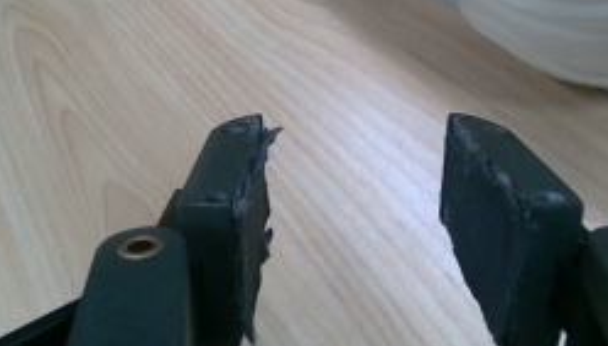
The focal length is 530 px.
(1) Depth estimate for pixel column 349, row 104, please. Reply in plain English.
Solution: Pixel column 349, row 104 is at a depth of 22.4 centimetres.
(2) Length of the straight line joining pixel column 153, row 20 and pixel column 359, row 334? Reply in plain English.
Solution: The segment joining pixel column 153, row 20 and pixel column 359, row 334 has a length of 19.9 centimetres.
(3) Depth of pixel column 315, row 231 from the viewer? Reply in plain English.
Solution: In camera coordinates, pixel column 315, row 231 has a depth of 20.2 centimetres.
